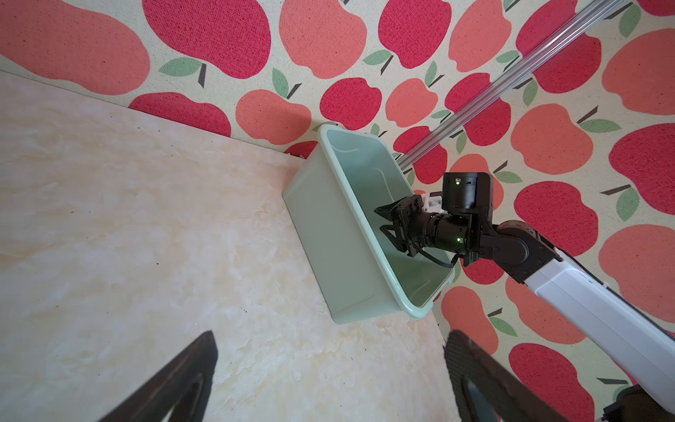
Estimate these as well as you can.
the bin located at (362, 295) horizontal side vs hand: right
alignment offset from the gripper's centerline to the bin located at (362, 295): 5.7 cm right, then 23.2 cm down
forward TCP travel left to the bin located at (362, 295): 24.7 cm
